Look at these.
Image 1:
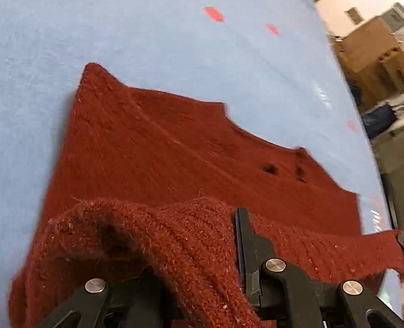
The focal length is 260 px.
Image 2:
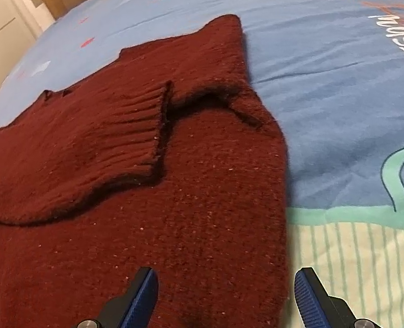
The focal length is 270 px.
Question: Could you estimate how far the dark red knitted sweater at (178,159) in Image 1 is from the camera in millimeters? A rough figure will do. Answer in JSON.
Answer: {"result_mm": 265}

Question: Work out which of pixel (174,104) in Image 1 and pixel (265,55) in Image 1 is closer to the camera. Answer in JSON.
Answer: {"result": "pixel (174,104) in Image 1"}

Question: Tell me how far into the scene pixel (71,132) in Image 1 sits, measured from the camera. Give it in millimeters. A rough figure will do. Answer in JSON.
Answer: {"result_mm": 217}

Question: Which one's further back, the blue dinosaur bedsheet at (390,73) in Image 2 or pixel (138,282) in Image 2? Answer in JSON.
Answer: {"result": "blue dinosaur bedsheet at (390,73) in Image 2"}

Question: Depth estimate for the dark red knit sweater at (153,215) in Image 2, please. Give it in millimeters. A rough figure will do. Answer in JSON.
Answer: {"result_mm": 186}

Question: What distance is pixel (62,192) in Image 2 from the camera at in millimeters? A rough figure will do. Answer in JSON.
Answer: {"result_mm": 224}

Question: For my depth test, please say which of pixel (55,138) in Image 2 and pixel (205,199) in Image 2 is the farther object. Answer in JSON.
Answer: {"result": "pixel (55,138) in Image 2"}

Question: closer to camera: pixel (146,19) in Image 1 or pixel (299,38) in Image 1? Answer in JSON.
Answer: {"result": "pixel (146,19) in Image 1"}

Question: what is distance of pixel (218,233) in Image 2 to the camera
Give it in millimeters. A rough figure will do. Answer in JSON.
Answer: {"result_mm": 164}

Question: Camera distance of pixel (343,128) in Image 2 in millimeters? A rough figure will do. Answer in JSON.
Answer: {"result_mm": 193}

